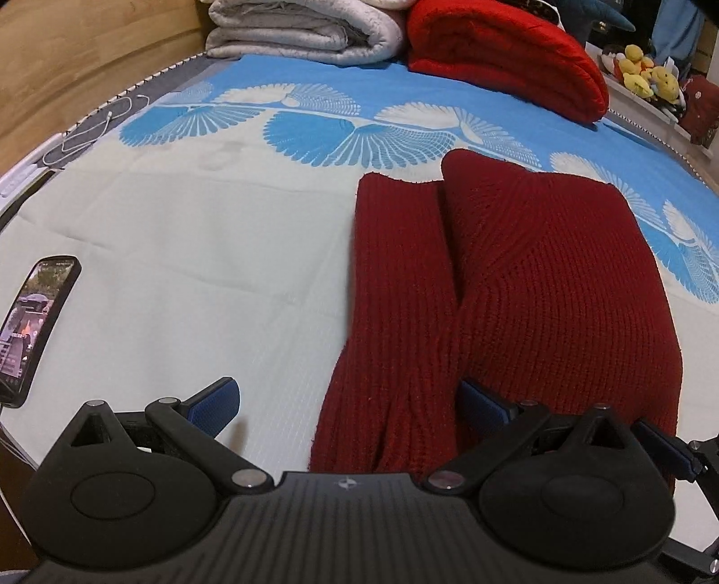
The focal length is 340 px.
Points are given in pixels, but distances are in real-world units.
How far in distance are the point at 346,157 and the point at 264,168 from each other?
97mm

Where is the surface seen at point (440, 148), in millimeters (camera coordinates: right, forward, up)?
(121, 408, 202)

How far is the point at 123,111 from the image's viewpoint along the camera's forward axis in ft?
1.58

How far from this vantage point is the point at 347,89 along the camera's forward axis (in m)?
0.55

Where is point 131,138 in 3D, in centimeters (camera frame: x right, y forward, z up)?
(-35.0, 40.3, 25.6)

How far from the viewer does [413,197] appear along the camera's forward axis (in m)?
0.25

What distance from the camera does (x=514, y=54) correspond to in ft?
1.85

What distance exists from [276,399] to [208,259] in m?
0.14

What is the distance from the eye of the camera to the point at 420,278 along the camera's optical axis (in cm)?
19.0

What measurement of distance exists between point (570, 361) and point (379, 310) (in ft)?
0.34

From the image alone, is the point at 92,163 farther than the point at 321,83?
No

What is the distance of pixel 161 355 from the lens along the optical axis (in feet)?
0.67

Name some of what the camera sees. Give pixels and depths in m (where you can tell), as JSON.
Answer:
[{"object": "phone", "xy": [32, 324]}, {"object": "pale blanket", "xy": [305, 32], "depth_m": 0.628}, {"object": "brighter red roll", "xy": [508, 54], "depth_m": 0.570}, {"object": "bed", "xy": [188, 251], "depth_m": 0.266}]

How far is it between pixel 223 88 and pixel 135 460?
69.0 cm

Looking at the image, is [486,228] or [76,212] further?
[76,212]

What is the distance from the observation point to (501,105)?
1.954 feet

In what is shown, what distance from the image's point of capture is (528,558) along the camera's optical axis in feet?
0.12

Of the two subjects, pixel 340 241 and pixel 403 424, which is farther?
pixel 340 241
